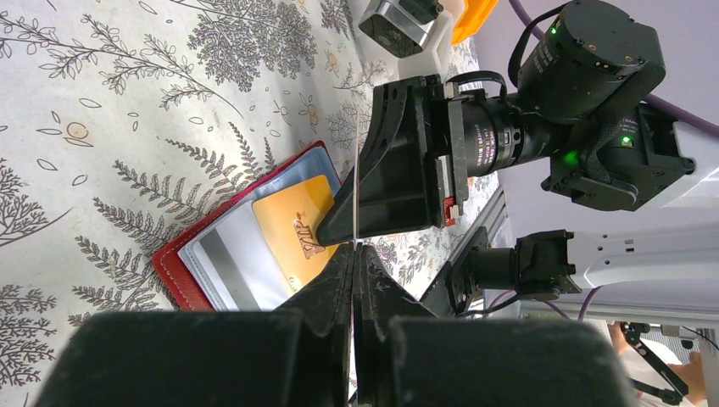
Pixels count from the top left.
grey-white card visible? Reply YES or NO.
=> YES.
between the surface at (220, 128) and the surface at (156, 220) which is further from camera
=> It's the surface at (220, 128).
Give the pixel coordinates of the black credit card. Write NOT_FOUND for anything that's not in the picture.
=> NOT_FOUND
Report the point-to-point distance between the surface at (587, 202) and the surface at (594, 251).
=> Best guess: 208 mm.
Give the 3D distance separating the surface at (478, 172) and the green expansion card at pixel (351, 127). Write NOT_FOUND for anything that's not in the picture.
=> NOT_FOUND
